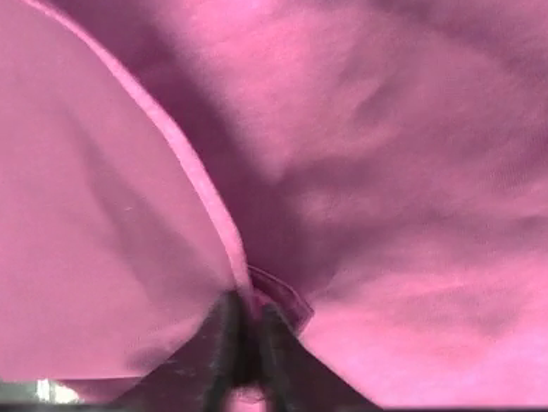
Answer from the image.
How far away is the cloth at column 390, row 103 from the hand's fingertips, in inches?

About 2.6 in.

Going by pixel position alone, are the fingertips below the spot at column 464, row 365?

No.

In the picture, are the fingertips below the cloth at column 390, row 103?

Yes.

